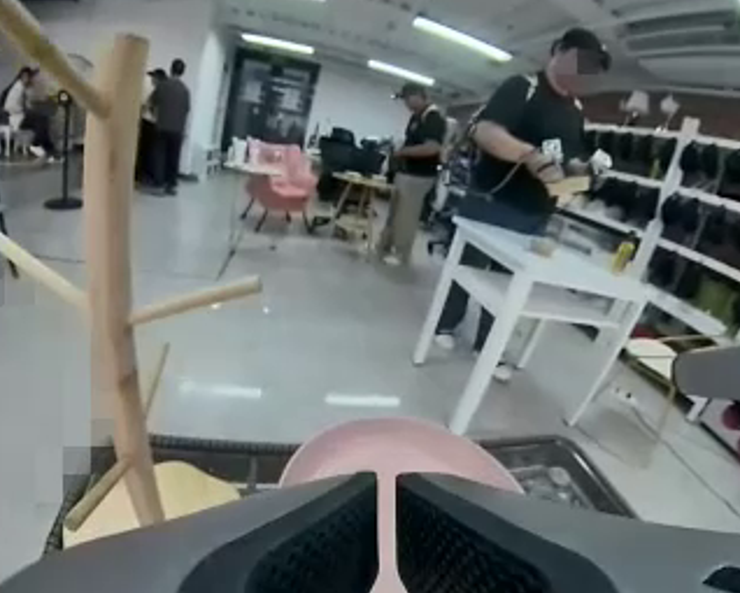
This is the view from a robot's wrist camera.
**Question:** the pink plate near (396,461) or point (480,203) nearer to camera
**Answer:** The pink plate near (396,461).

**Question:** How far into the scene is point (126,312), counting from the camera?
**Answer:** 0.15 meters.

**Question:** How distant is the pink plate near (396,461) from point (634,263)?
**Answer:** 2.96 meters.

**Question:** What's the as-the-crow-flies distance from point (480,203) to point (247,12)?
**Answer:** 5.37 meters.

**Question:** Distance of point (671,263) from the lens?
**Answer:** 2.16 meters.

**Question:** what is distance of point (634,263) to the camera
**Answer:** 2.43 meters.

